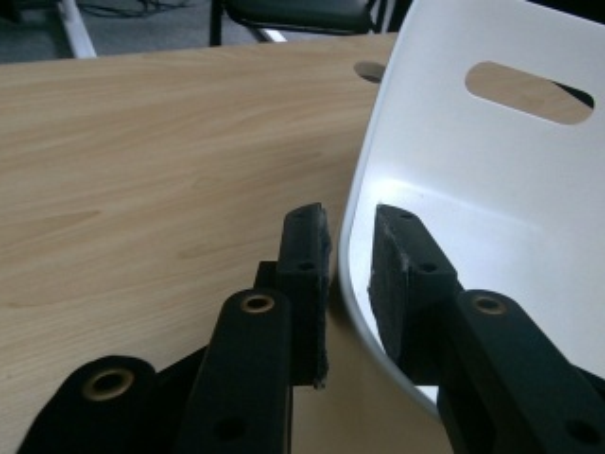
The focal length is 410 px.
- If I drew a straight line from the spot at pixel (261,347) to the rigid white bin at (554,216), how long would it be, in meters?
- 0.286 meters
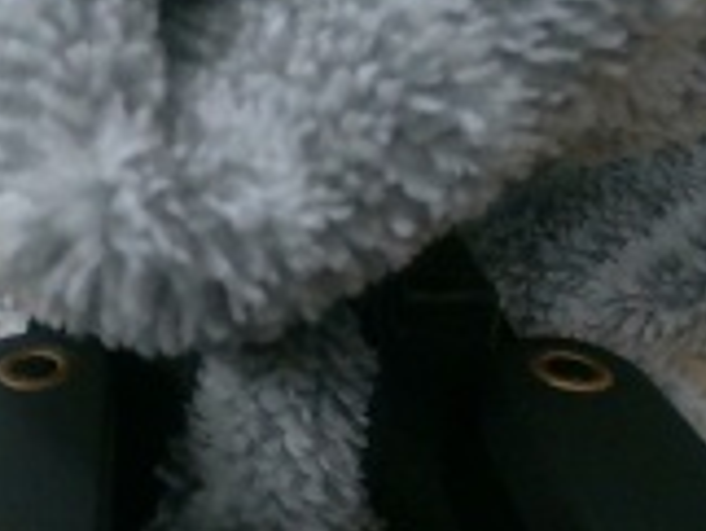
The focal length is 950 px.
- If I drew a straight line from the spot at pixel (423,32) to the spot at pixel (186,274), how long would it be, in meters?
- 0.023 meters
